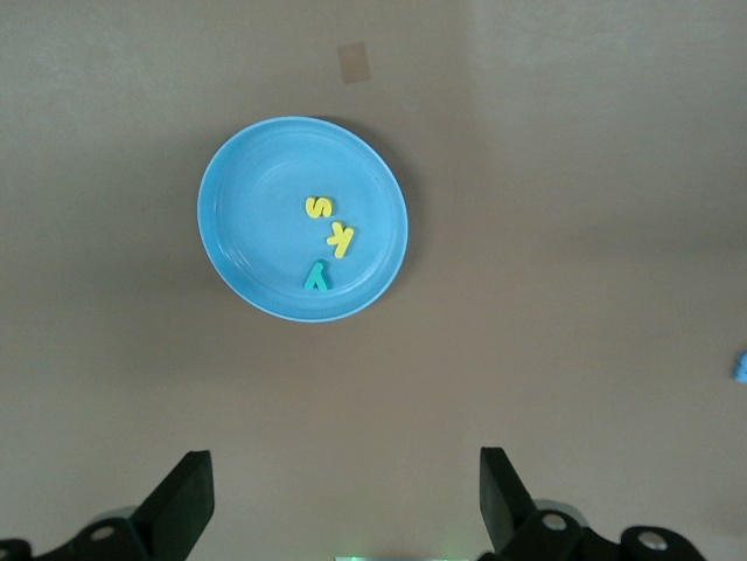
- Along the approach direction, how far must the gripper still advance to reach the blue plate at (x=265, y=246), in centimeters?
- about 29.5 cm
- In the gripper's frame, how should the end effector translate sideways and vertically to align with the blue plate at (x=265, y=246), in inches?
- left: 4.0 in / up: 3.0 in
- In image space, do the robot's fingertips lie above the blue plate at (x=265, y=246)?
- no
